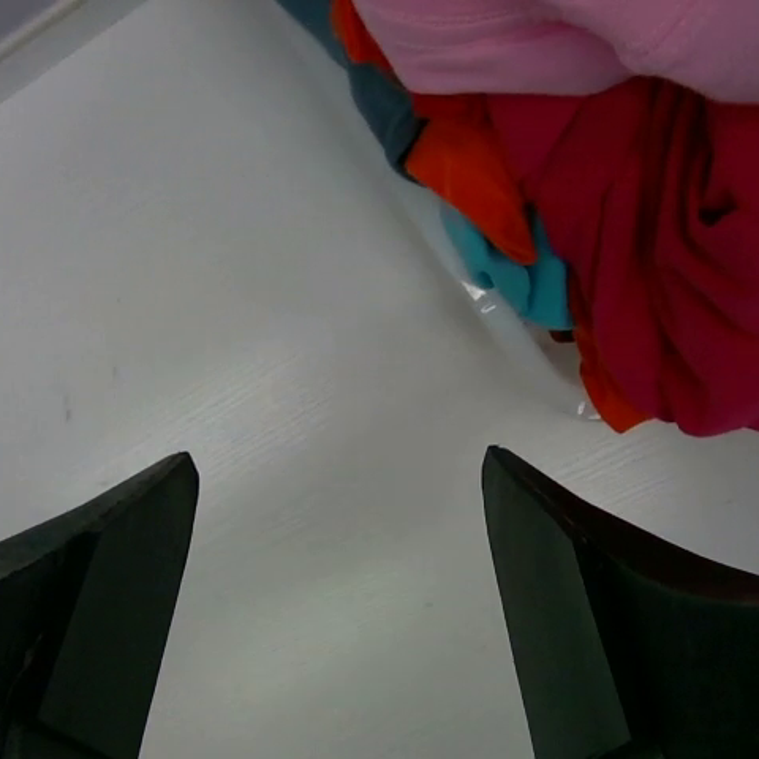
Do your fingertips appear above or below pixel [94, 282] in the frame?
Below.
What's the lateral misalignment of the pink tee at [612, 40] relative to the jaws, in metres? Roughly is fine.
0.07 to the right
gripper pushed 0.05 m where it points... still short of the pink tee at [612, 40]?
Yes.
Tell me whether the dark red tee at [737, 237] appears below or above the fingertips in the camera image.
Above.
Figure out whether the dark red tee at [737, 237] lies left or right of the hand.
right
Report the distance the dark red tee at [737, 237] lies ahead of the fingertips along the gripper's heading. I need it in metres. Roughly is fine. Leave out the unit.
0.08
